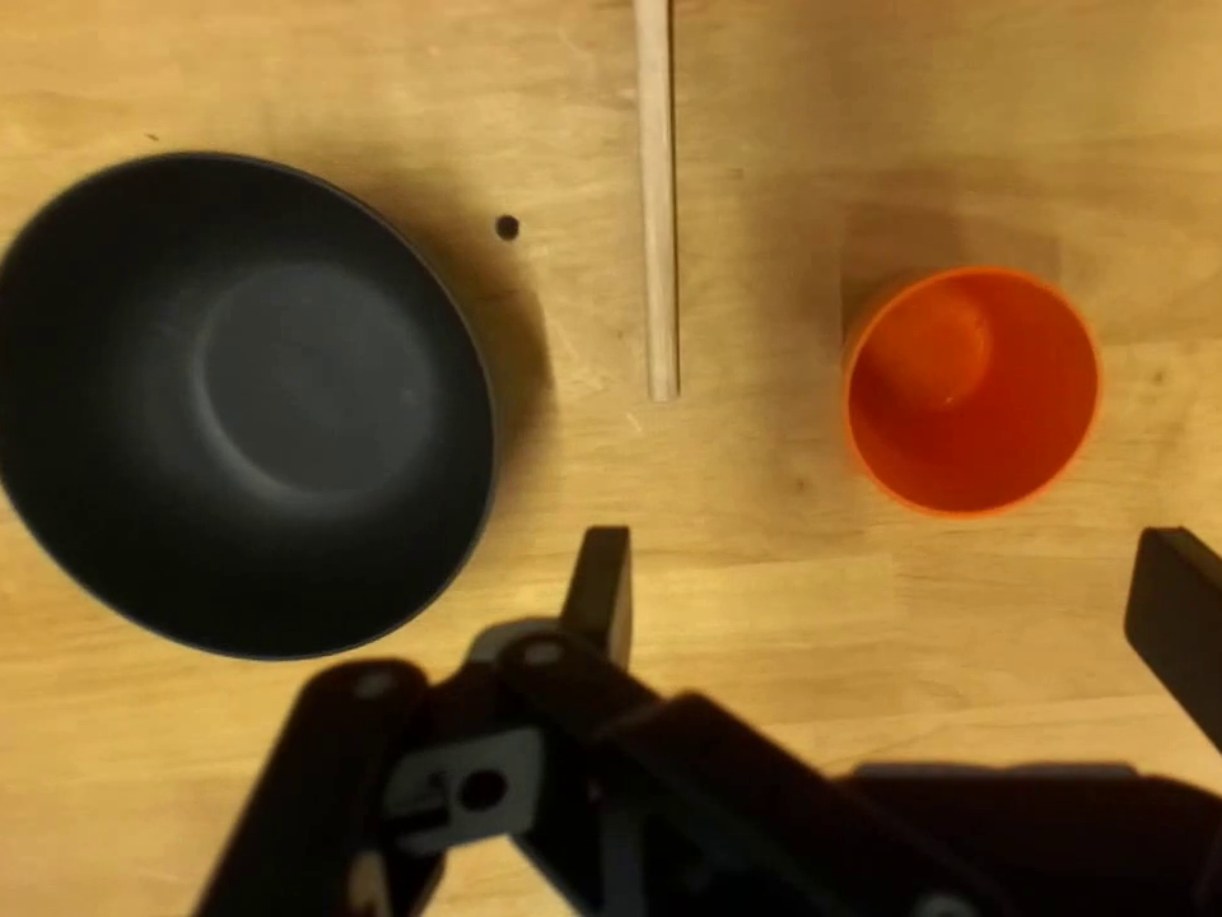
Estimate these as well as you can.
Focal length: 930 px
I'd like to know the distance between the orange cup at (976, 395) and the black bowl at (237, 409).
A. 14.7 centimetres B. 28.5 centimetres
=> B
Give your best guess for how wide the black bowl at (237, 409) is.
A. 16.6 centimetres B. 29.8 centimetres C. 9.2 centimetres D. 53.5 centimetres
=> A
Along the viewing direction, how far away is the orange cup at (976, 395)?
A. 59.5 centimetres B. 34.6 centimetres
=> B
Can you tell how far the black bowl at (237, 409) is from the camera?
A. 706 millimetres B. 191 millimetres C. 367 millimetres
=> C
